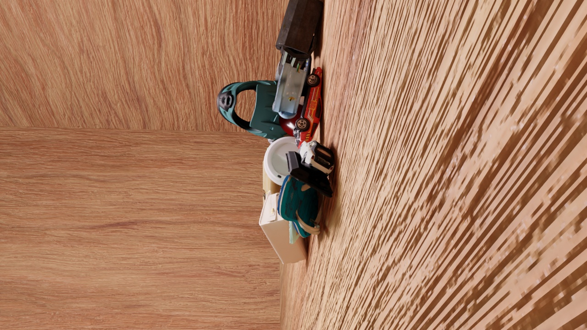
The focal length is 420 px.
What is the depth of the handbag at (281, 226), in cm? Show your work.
Edge pixels: (266, 193), (303, 260)
Actual size across the line of sight ≈ 22.4 cm
Size in the image = √((303 - 266)² + (260 - 193)²) = 77 px
Distance from the camera = focal length × actual size / size in the image = 420 × 22.4 / 77 = 122.2 cm
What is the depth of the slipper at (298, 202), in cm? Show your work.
Edge pixels: (298, 180), (300, 236)
Actual size across the line of sight ≈ 11.7 cm
Size in the image = √((300 - 298)² + (236 - 180)²) = 56 px
Distance from the camera = focal length × actual size / size in the image = 420 × 11.7 / 56 = 87.8 cm
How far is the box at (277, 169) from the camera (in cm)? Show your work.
Edge pixels: (290, 136), (264, 202)
Actual size across the line of sight ≈ 23.2 cm
Size in the image = √((290 - 264)² + (202 - 136)²) = 71 px
Distance from the camera = focal length × actual size / size in the image = 420 × 23.2 / 71 = 137.2 cm
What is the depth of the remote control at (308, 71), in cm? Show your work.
Edge pixels: (306, 58), (305, 95)
Actual size across the line of sight ≈ 11.0 cm
Size in the image = √((306 - 305)² + (95 - 58)²) = 37 px
Distance from the camera = focal length × actual size / size in the image = 420 × 11.0 / 37 = 124.9 cm
